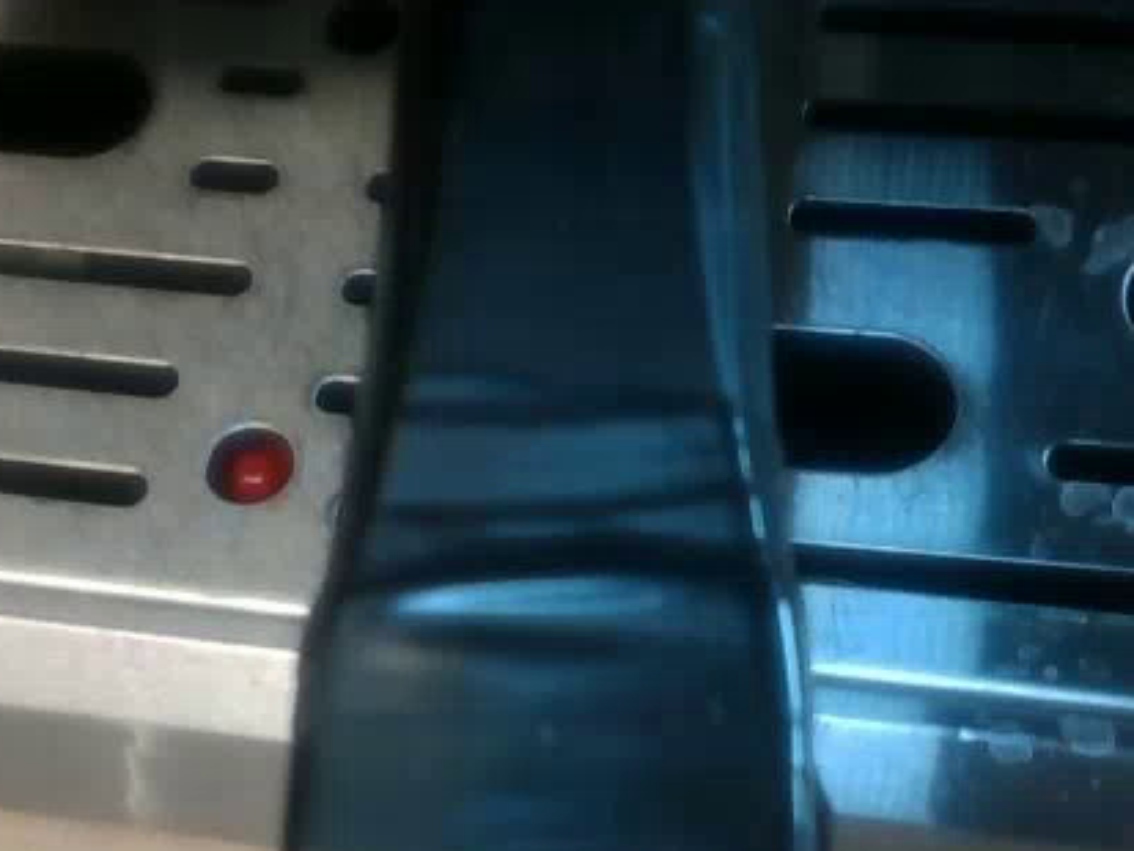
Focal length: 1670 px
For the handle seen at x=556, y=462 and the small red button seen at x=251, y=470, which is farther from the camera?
small red button

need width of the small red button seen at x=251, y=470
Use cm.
1.1

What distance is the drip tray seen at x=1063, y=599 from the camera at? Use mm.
192

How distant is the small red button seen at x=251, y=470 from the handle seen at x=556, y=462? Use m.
0.113

